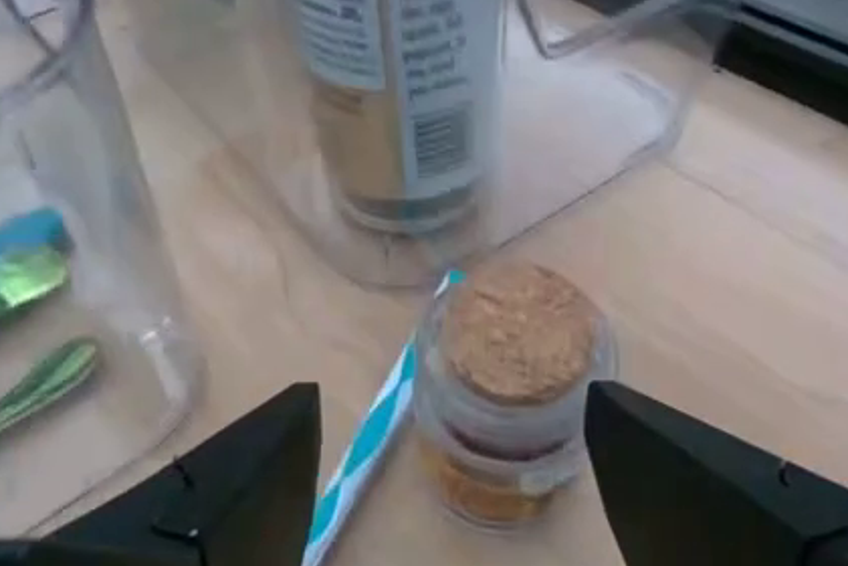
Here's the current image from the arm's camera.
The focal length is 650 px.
For the jaws to reach the spice jar @ <513, 340>, they need to travel 1.3 centimetres to the right, 0.3 centimetres up and 1.8 centimetres forward.
To reach the iridescent utensil @ <59, 372>, the hand has to go left.
From the viewpoint of this photo, the iridescent utensil @ <59, 372> is 19.1 centimetres away.
